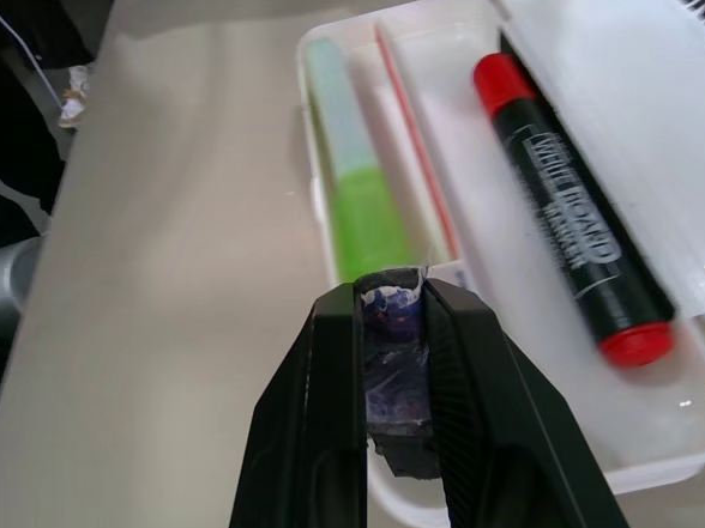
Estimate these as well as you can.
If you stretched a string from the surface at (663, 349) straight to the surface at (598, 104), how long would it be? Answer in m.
Just about 0.084 metres.

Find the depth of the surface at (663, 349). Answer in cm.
I'd estimate 11.5 centimetres.

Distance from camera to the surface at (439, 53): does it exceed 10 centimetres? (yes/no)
yes

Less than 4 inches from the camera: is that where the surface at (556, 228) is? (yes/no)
no

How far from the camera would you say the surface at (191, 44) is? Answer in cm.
Looks like 26.0 centimetres.

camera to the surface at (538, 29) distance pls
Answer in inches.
The camera is 7.0 inches from the surface at (538, 29).

